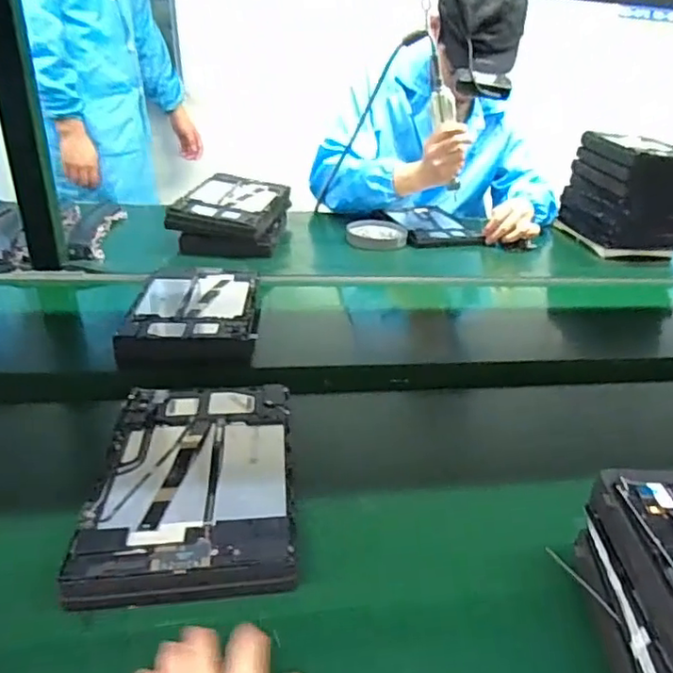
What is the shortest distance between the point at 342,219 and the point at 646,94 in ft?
3.04

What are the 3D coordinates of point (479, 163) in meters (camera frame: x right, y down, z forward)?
(0.327, -0.391, 1.360)

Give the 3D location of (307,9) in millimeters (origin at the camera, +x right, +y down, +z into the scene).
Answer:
(-77, -953, 1835)

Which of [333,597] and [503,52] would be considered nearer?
[333,597]

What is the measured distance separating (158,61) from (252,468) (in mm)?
1724

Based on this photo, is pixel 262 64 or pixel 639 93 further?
pixel 262 64

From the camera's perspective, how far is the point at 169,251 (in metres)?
1.05

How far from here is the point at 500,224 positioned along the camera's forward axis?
1.13 metres

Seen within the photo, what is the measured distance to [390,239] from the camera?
1.11 meters

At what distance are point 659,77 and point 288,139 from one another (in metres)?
1.06

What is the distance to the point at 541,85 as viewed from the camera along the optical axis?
5.545 ft

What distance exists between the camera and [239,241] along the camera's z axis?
1.04 metres

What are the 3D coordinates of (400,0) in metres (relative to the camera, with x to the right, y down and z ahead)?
(0.182, -0.925, 1.705)

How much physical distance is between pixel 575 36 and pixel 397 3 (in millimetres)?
495

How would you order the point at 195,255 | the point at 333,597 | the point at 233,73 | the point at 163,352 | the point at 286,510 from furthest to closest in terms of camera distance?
the point at 233,73
the point at 195,255
the point at 163,352
the point at 286,510
the point at 333,597

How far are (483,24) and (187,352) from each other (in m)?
0.80

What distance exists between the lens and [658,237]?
3.659 ft

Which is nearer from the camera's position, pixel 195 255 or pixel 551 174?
pixel 195 255

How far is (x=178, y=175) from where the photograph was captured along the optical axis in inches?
77.93

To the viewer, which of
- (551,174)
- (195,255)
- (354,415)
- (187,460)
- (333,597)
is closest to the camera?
(333,597)

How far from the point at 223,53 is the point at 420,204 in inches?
37.15

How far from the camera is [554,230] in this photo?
1.29m

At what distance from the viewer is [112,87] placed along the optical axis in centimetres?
166.5
